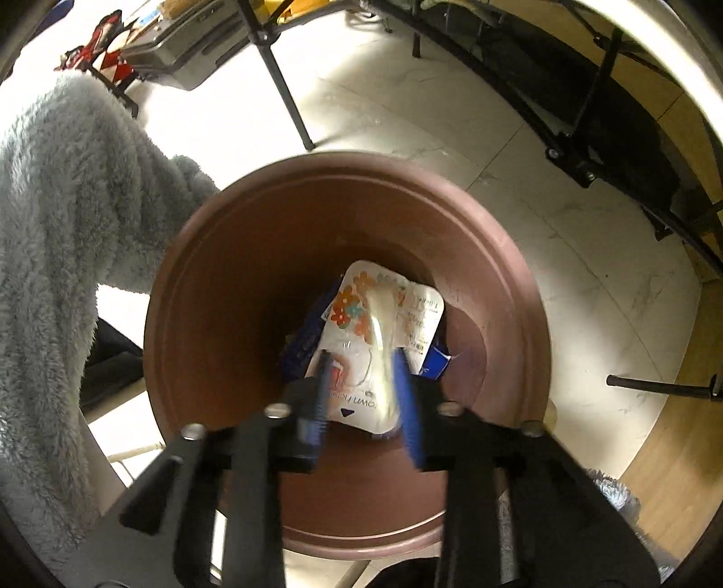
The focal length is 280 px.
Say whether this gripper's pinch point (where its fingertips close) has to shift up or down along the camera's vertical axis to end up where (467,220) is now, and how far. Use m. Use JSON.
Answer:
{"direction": "up", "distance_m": 0.075}

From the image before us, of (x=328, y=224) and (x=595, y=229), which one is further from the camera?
(x=595, y=229)

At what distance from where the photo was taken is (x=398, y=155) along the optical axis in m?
0.515

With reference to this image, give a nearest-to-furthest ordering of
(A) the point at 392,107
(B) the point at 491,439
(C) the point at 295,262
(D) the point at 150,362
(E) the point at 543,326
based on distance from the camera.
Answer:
(B) the point at 491,439, (E) the point at 543,326, (D) the point at 150,362, (C) the point at 295,262, (A) the point at 392,107

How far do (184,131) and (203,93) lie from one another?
0.168m

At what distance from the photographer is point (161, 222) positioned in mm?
219

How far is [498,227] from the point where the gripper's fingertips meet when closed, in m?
0.100

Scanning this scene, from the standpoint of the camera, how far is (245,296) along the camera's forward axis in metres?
0.234

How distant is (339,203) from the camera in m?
0.190

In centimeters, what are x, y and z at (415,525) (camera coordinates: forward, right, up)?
(12.6, 3.3, -14.8)

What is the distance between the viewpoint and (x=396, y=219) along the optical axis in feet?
0.636

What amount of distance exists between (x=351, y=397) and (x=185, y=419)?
6.39 inches

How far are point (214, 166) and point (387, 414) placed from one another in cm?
66.3

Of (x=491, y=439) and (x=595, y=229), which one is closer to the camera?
(x=491, y=439)

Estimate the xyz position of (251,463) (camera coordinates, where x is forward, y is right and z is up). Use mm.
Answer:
(53, -26, -42)

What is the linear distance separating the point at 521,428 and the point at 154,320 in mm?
213

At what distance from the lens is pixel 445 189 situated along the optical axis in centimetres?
14.2

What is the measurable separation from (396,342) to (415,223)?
132 millimetres

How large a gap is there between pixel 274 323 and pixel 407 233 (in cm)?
16.9

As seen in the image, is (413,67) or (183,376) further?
(413,67)

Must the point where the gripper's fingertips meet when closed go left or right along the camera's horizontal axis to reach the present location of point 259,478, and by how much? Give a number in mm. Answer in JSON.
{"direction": "left", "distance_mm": 24}

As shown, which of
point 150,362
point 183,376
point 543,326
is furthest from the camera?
point 183,376

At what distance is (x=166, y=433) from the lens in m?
0.134

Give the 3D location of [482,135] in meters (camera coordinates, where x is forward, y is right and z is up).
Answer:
(0.503, 0.263, 0.338)

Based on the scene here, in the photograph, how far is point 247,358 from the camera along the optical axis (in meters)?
0.250

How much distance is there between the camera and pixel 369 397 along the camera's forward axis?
0.266 m

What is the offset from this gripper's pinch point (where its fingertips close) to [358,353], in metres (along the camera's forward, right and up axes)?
(0.141, -0.005, -0.026)
